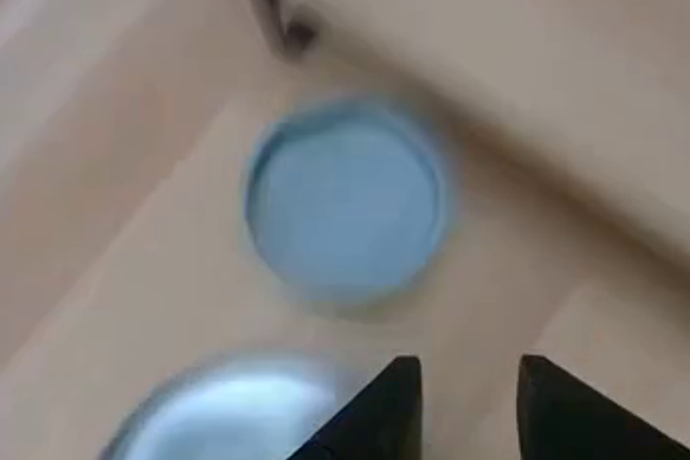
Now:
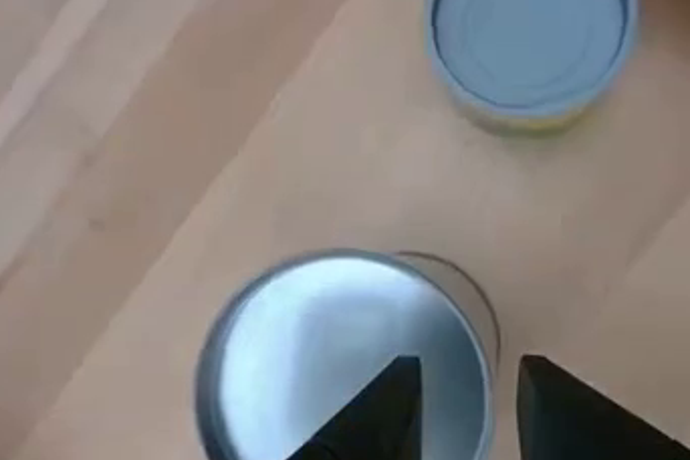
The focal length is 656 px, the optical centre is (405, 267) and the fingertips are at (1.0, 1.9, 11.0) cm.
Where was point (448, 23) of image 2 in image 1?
[268, 198]
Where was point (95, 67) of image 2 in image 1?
out of view
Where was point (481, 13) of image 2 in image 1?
[300, 191]
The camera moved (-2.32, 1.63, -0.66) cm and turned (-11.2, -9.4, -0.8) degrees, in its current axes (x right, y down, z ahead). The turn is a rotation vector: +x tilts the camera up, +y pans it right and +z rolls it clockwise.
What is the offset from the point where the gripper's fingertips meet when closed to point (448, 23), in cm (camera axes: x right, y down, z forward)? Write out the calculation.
Match in image 1: (268, 198)
Lens distortion: small
With the camera's turn undone = (268, 198) rotated by (11.2, 9.4, 0.8) degrees = (376, 65)
Shift in x = 376 - 448 = -72 px
Pixels from centre = 376 - 405 = -29 px
Depth = (focal length * move right - pixels from centre * move ahead) / shift = (656 * (-2.32) - (-29) * (-0.66)) / (-72) = (-1521.92 - 19.14) / (-72) = -1541.06 / (-72) = 21.4 cm
Right of the camera = (x - centre x) * depth / focal length = (448 - 405) * 21.4 / 656 = 1.4 cm
Down from the camera = (y - centre y) * depth / focal length = (23 - 267) * 21.4 / 656 = -8.0 cm
From the fingertips = (right, down, depth) - fingertips = (1.4, -8.0, 21.4) - (1.0, 1.9, 11.0) = (0.4, -9.9, 10.4) cm
Would the fingertips close on that exact spot? no
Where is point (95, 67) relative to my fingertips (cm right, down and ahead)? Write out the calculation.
Match in image 1: out of view, so can't triangulate
Estimated depth ~ 25.2 cm
Right of the camera = (x - centre x) * depth / focal length = (95 - 405) * 25.2 / 656 = -11.9 cm
Down from the camera = (y - centre y) * depth / focal length = (67 - 267) * 25.2 / 656 = -7.7 cm
From the fingertips = (right, down, depth) - fingertips = (-11.9, -7.7, 25.2) - (1.0, 1.9, 11.0) = (-12.9, -9.6, 14.2) cm
Would the fingertips close on that exact spot? no
